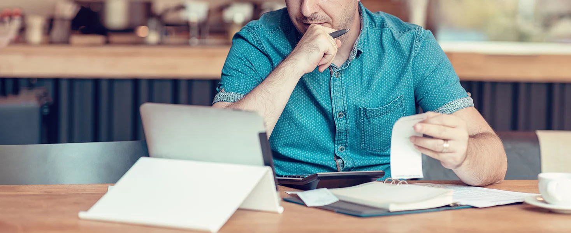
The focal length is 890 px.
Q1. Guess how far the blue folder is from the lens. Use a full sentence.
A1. Along the camera's viewing axis, the blue folder is 143 centimetres out.

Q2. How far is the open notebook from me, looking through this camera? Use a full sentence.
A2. The picture puts the open notebook at a depth of 148 centimetres.

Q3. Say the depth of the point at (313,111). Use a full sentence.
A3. The estimated depth of the point at (313,111) from the camera is 207 centimetres.

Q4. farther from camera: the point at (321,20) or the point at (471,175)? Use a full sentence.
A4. Of the pair the point at (321,20) and the point at (471,175), the one farther out is the point at (321,20).

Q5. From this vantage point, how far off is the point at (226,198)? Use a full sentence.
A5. The camera's distance to the point at (226,198) comes out to 137 centimetres.

